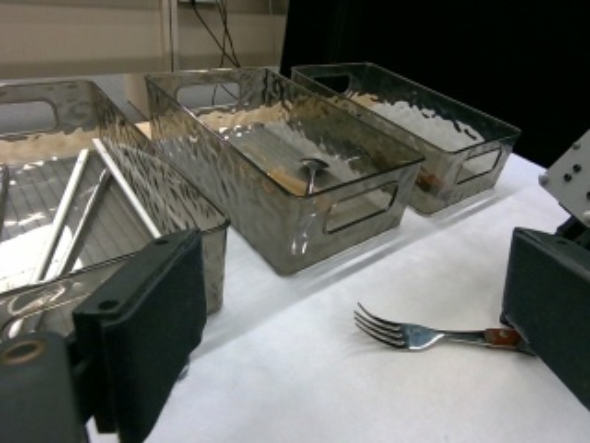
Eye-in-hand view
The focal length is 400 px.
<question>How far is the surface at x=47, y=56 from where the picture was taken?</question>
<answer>130.3 cm</answer>
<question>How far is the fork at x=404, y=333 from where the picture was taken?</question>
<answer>28.2 cm</answer>
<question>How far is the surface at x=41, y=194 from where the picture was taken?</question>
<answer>36.1 cm</answer>
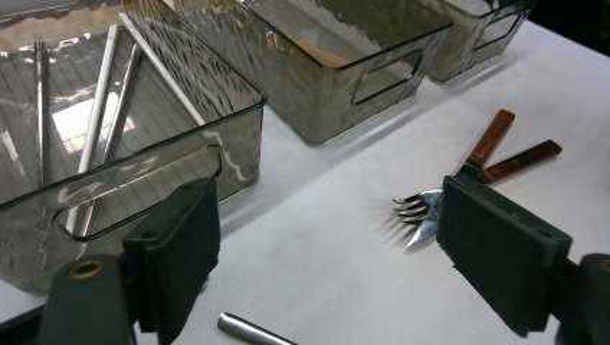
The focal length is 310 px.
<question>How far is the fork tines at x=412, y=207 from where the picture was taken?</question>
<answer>23.6 cm</answer>
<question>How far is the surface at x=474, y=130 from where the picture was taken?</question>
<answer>30.4 cm</answer>
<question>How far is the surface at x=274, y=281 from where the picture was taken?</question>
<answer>19.2 cm</answer>
